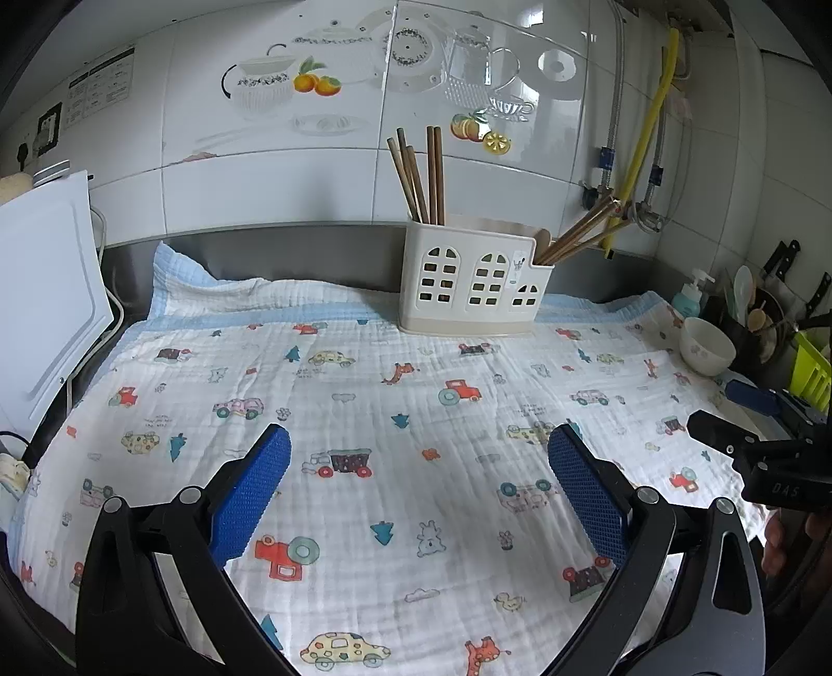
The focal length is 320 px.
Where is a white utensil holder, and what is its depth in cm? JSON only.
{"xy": [469, 275], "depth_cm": 37.2}
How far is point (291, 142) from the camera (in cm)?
35.3
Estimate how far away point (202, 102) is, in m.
0.275
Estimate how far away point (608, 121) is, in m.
0.414
